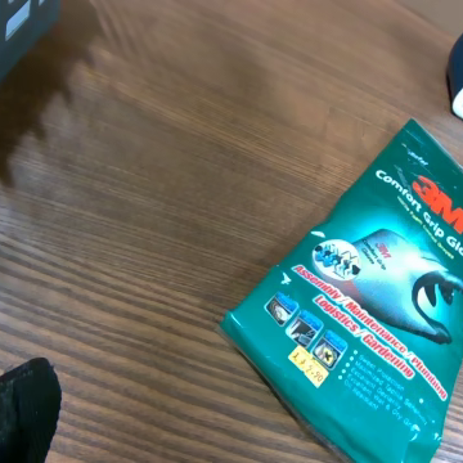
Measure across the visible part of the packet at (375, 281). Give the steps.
Actual size ≈ 12.8 cm
Endpoints: (317, 226), (461, 362)
Size in pixels = √((461 − 317)² + (362 − 226)²) = 198 px
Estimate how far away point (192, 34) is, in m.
0.351
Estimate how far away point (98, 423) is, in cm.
18.9
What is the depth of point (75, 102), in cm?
26.7
